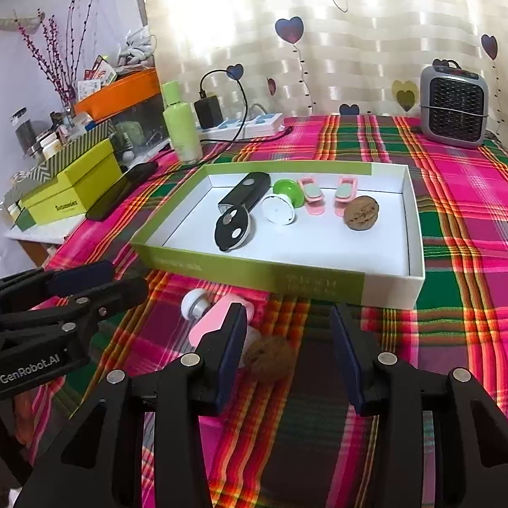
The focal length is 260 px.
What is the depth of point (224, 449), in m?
0.11
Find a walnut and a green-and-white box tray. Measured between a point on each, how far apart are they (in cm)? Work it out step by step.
Walnut: at (361, 213), depth ≈ 20.5 cm
Green-and-white box tray: at (279, 273), depth ≈ 16.7 cm
Difference in the image plane ≈ 8.0 cm
Depth difference = 20.5 - 16.7 = 3.8 cm
Total distance = √(difference in the image plane² + depth difference²) = √(8.0² + 3.8²) = 8.9 cm
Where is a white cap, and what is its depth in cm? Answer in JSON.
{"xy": [193, 304], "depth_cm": 16.5}
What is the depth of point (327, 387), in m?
0.13
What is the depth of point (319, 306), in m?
0.17
